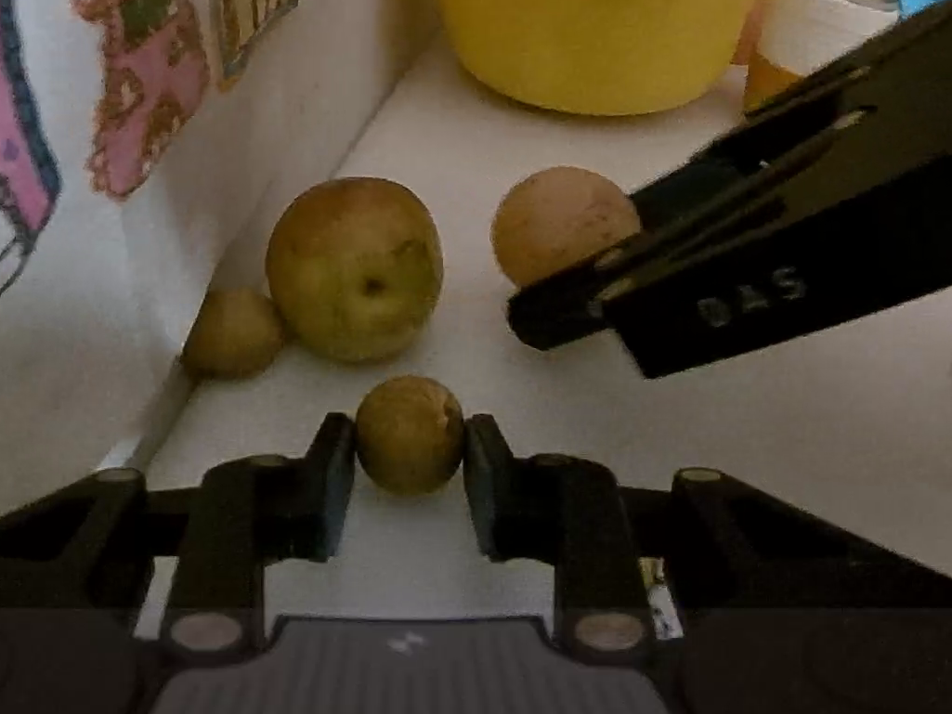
Pushing the yellow bowl @ column 580, row 37 to the round tan fruit @ column 353, row 251 moves it, in depth from the camera, closer
the depth move for the yellow bowl @ column 580, row 37 to reach the small brown fruit @ column 234, row 339, relative to the camera, is closer
In the photo, the round tan fruit @ column 353, row 251 appears, relative to the yellow bowl @ column 580, row 37, more to the left.
The horizontal direction the yellow bowl @ column 580, row 37 must move in the image to reach the small brown fruit @ column 234, row 339 is left.
For the yellow bowl @ column 580, row 37 versus the round tan fruit @ column 353, row 251 in the camera frame, the vertical direction is up.
